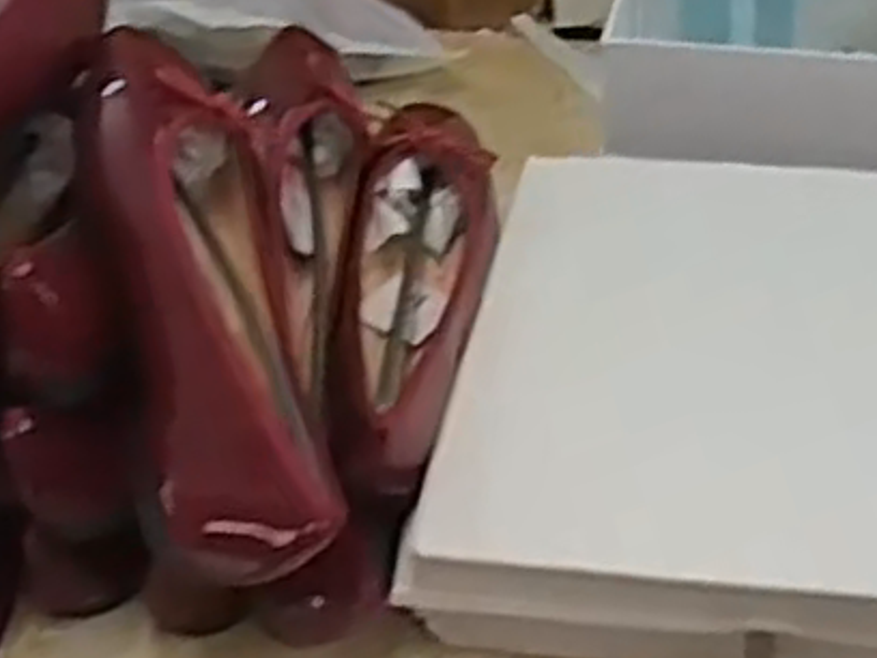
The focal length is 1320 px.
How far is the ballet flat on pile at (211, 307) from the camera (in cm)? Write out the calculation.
Edge pixels: (137, 30), (257, 587)
Real size ≈ 22.7 cm
Size in pixels = √((257 - 137)² + (587 - 30)²) = 570 px
Depth = focal length × real size / size in pixels = 1320 × 22.7 / 570 = 52.6 cm
